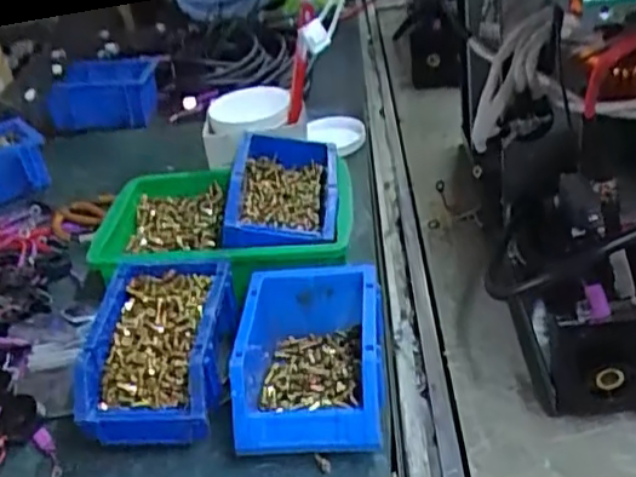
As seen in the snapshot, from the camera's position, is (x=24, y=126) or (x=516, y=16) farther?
(x=24, y=126)

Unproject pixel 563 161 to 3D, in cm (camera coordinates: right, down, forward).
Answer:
(24.5, -7.7, 71.9)

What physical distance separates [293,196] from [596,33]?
1.054 feet

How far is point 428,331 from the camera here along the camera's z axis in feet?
2.258

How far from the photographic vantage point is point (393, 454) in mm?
540

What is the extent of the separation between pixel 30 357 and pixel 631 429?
511mm

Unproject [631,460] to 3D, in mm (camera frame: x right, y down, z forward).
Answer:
(226, 160, 520)

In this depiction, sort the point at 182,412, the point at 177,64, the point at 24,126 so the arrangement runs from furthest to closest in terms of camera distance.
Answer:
the point at 177,64
the point at 24,126
the point at 182,412

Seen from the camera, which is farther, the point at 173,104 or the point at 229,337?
the point at 173,104

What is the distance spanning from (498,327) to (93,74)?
767 mm

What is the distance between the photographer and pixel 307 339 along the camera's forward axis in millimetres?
628

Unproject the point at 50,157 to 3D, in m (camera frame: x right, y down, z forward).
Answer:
(-0.394, -0.119, 1.061)

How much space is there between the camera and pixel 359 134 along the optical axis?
3.253 feet

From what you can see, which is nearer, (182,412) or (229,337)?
(182,412)

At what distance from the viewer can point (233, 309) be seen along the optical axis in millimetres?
629

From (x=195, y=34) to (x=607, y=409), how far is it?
89.5 centimetres

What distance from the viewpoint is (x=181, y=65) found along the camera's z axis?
4.006ft

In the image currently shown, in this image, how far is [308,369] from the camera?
1.939ft

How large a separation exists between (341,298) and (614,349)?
22.6cm

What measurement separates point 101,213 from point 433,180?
1.276ft

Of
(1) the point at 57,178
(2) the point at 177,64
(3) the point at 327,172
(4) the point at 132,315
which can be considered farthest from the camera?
(2) the point at 177,64

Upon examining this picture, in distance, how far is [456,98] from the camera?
111.9 centimetres

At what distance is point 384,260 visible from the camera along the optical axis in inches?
31.90
